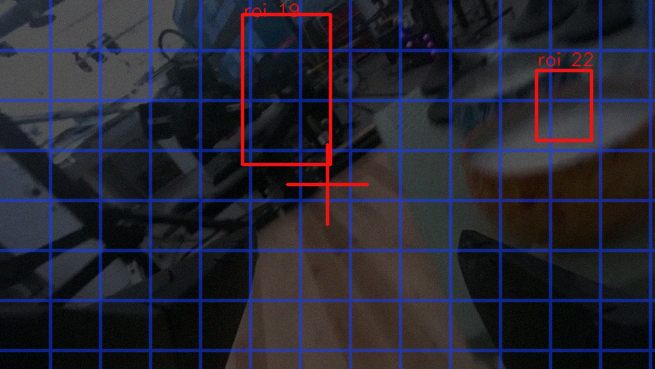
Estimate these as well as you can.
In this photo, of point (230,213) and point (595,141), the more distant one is point (230,213).
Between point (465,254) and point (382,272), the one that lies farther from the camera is point (382,272).
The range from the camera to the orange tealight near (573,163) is 3.7 in.
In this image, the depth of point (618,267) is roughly 3.7 in.
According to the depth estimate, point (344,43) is 170.4 in from the camera.
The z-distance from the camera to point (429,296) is 13.1 in.
